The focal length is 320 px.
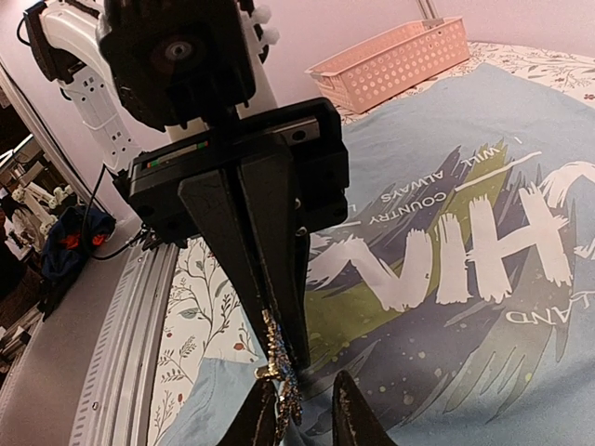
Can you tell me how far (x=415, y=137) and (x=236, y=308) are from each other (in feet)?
0.923

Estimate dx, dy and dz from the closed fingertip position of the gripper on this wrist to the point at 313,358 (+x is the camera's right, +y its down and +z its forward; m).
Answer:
(0.008, 0.040, 0.107)

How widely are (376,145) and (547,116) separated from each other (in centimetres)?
21.8

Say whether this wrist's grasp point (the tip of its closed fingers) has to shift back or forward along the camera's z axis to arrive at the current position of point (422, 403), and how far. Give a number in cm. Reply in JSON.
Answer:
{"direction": "forward", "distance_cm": 4.8}

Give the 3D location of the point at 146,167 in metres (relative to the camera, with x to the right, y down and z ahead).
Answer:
(-0.068, -0.024, 0.129)

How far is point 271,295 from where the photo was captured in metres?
0.105

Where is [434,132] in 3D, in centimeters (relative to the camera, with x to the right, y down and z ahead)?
(16.2, -10.7, 34.8)

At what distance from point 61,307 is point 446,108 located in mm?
828

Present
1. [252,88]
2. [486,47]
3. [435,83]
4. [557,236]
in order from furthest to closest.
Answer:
[486,47]
[435,83]
[557,236]
[252,88]

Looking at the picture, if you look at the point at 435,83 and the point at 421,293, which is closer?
the point at 421,293

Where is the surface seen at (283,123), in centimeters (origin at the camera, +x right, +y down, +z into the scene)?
(-0.7, -4.4, 13.6)

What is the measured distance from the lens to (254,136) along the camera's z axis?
0.425ft

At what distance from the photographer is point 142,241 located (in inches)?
22.27

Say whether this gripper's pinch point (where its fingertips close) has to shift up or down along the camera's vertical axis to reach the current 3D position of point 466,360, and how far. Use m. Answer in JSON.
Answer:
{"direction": "down", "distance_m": 0.025}

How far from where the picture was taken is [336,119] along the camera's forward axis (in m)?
0.136

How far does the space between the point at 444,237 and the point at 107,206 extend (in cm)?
83.8

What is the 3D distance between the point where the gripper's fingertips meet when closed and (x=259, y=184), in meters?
0.071

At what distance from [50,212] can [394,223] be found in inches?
55.57

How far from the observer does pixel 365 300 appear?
219mm

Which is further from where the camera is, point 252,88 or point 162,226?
point 162,226

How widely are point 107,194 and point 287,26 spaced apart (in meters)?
0.632

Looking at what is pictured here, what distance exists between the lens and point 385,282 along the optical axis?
22.2 centimetres

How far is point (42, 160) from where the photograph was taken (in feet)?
2.397

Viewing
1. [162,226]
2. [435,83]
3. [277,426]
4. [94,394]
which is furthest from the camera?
[435,83]

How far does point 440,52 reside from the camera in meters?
0.474

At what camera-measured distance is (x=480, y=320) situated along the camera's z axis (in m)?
0.161

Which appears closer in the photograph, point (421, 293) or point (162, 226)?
point (162, 226)
